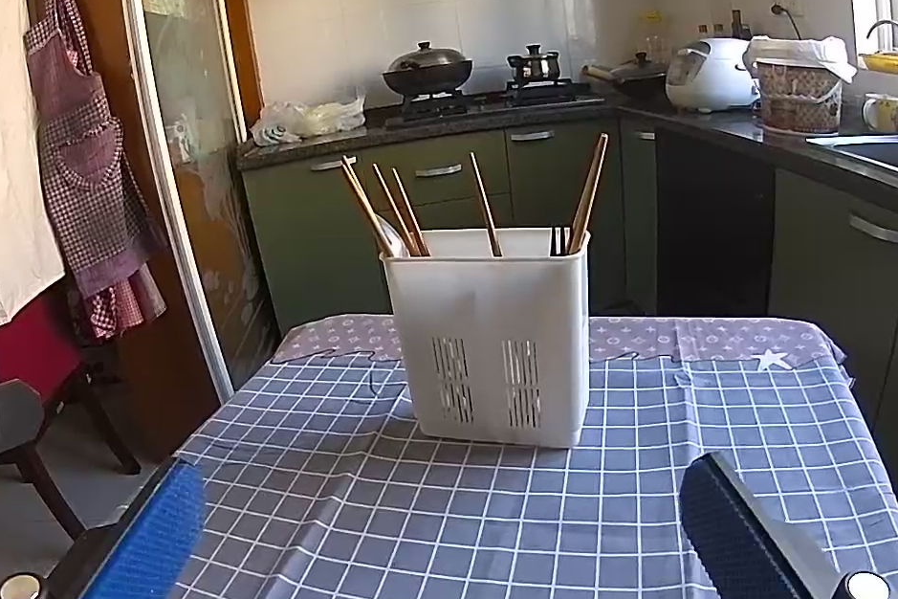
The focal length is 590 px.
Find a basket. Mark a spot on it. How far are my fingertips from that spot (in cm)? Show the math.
Where the fingertips would meet: at (439, 466), depth ≈ 12.9 cm
Basket: at (490, 335), depth ≈ 41.4 cm
Forward = object depth - fingertip depth = 41.4 - 12.9 = 28.5 cm
Right of the fingertips ≈ 3.8 cm
Down from the fingertips ≈ -1.5 cm
Total distance = sqrt(forward^2 + right^2 + down^2) = sqrt(28.5^2 + 3.8^2 + (-1.5)^2) = 28.8 cm
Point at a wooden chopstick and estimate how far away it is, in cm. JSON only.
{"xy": [591, 180], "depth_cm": 40.2}
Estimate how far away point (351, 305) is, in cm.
207.7
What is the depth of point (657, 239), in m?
1.761
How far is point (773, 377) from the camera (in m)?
0.470
